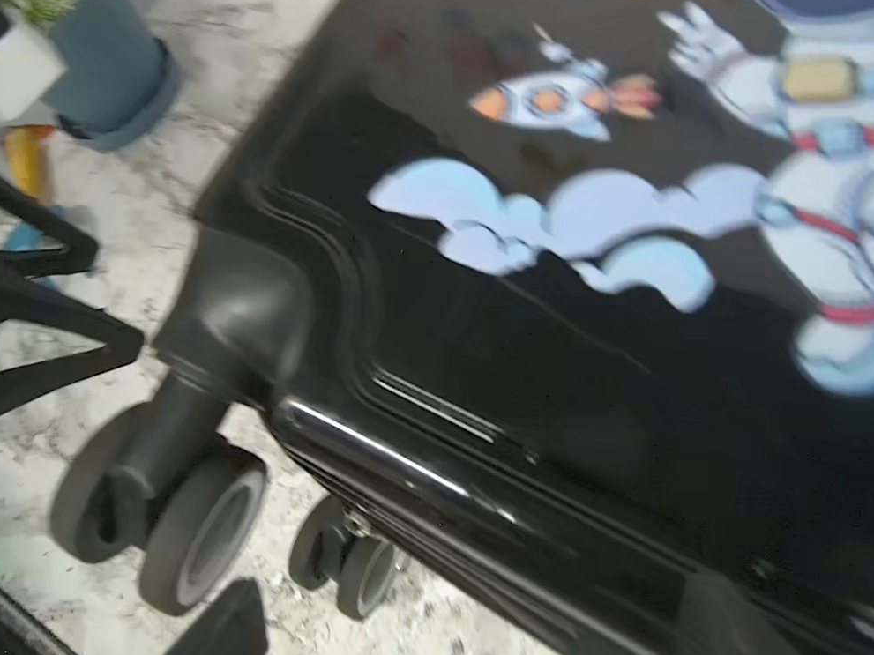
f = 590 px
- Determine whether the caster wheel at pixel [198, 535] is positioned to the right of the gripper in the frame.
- no
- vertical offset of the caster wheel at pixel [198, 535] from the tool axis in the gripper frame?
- down by 67 mm
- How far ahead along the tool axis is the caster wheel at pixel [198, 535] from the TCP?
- 74 mm
